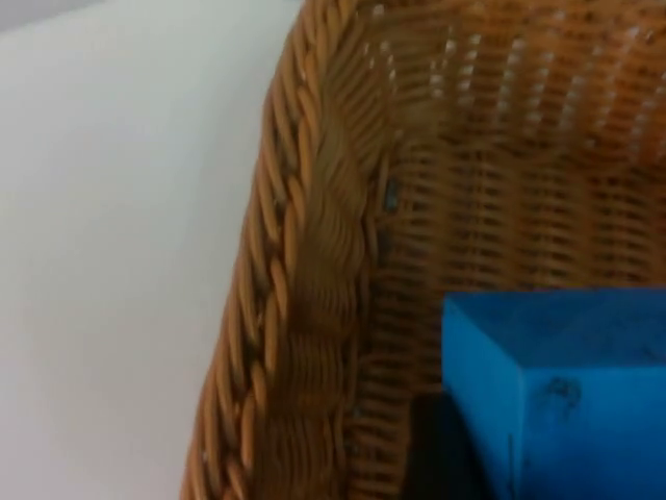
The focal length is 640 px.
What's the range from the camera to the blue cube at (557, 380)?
~80 mm
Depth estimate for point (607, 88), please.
~196 mm
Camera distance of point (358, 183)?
~198 mm
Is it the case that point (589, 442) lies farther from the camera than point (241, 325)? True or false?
False
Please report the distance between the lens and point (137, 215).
~220 mm
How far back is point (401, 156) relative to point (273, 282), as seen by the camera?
~67 mm
